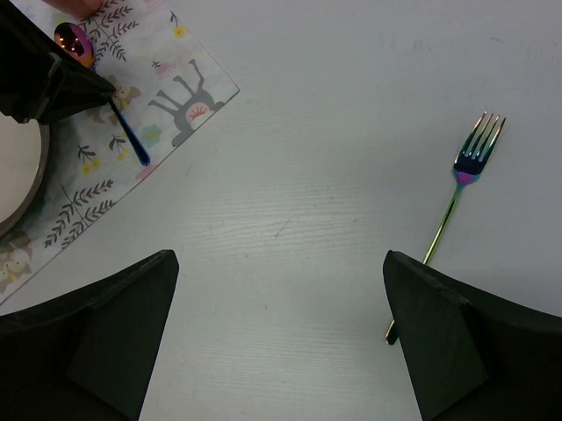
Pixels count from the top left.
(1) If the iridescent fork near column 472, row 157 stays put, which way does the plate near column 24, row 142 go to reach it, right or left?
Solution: right
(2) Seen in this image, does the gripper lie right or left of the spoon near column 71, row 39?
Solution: right
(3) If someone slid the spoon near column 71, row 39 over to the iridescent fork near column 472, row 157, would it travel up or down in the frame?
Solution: down
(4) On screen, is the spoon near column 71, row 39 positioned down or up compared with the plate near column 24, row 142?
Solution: up
